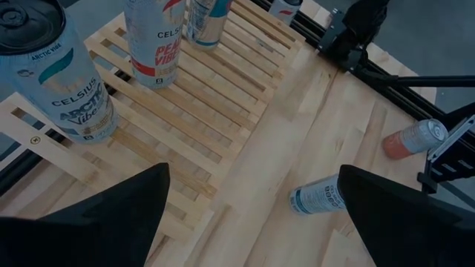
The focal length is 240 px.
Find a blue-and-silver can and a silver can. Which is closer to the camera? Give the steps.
Blue-and-silver can: at (208, 12), depth ≈ 29.7 cm
Silver can: at (315, 197), depth ≈ 40.7 cm
Compare the depths: 29.7 < 40.7
Closer: blue-and-silver can
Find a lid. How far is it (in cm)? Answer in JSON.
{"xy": [32, 18], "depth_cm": 14.3}
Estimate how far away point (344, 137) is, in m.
0.607
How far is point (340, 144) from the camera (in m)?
0.594
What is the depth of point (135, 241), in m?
0.076
